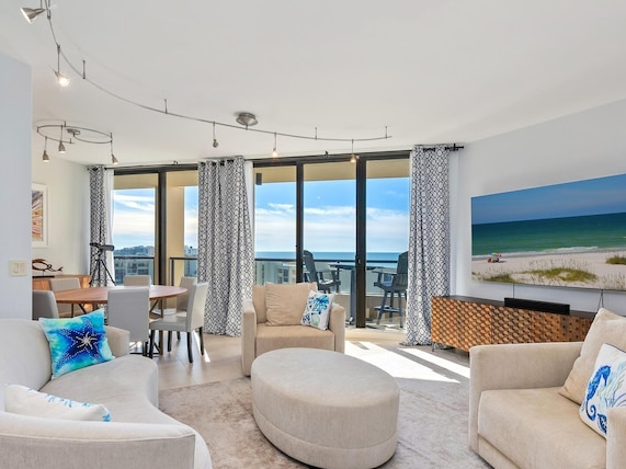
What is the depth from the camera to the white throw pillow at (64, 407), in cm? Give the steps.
Edges: (5, 397), (110, 414)
Actual size across the line of sight ≈ 33.0 cm
Size in pixels = sqrt((110 - 5)^2 + (414 - 397)^2) = 106 px
Focal length ≈ 390 px
Depth = focal length * actual size / size in pixels = 390 * 33.0 / 106 = 121.4 cm
